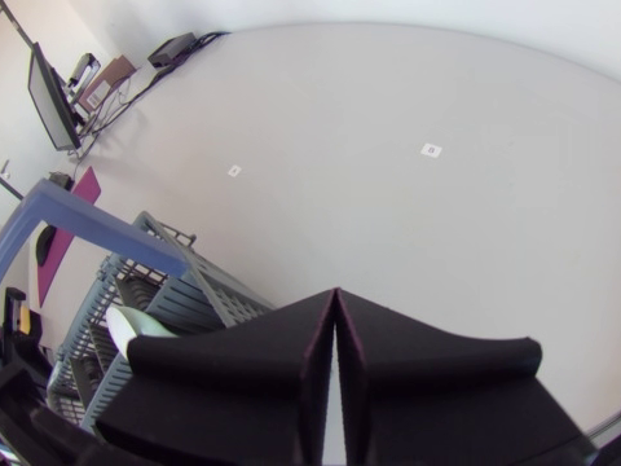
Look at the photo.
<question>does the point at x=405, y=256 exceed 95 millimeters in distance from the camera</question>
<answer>yes</answer>
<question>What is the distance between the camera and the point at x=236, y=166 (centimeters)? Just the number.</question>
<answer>36.2</answer>
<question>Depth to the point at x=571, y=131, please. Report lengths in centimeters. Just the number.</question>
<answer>20.5</answer>
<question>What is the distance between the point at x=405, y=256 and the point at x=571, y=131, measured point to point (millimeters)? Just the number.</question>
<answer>234</answer>
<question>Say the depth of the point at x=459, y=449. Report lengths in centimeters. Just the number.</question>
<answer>2.7</answer>
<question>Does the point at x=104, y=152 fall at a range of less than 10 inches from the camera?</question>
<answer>no</answer>
